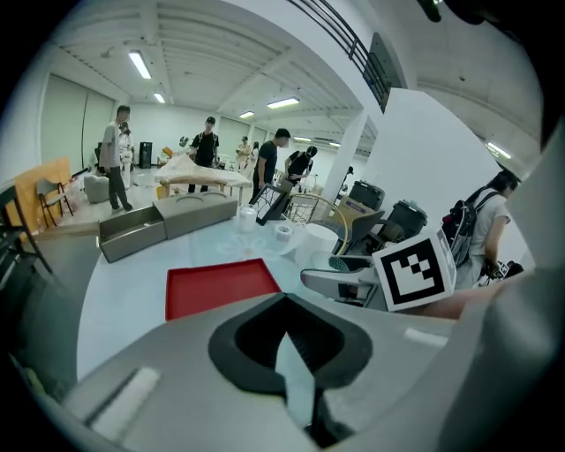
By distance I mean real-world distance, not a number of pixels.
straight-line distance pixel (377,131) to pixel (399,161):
916 mm
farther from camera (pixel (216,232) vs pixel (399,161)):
pixel (399,161)
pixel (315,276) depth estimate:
171 mm
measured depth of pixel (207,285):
213 mm
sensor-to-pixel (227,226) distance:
404 mm
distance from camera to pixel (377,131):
2177 mm
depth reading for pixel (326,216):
2647 mm
